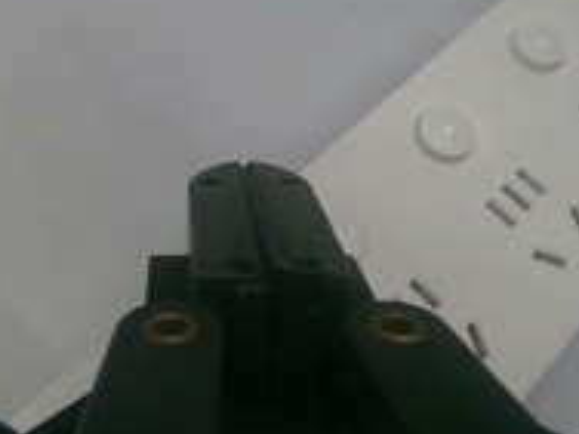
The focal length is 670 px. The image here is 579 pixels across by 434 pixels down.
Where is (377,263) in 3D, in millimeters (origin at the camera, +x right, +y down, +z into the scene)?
(18, 10, 151)

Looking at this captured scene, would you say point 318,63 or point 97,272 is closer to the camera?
point 97,272

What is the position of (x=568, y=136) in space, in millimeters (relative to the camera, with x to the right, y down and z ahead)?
(67, -20, 177)

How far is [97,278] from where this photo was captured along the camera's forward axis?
165mm

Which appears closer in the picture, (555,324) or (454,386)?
(454,386)

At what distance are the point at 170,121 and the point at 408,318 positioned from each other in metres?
0.126

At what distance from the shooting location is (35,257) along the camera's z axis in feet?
0.536

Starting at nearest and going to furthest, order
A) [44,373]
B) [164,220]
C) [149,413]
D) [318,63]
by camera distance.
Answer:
[149,413] < [44,373] < [164,220] < [318,63]

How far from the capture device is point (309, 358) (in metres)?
0.079

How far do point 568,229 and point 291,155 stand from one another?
0.232 feet

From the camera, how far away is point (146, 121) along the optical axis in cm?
18.6

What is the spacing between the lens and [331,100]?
0.204 metres

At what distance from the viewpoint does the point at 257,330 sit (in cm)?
7.7

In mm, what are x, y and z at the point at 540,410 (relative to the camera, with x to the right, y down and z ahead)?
(61, 48, 183)

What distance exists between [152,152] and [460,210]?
0.265 feet

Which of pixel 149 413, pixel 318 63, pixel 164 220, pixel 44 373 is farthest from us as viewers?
pixel 318 63

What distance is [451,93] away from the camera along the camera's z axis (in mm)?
175

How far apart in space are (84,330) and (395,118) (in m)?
0.092

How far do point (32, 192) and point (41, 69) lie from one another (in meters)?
0.040

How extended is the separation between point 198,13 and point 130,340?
0.157m

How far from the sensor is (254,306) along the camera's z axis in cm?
7.6

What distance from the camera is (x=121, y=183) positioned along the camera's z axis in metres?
0.177
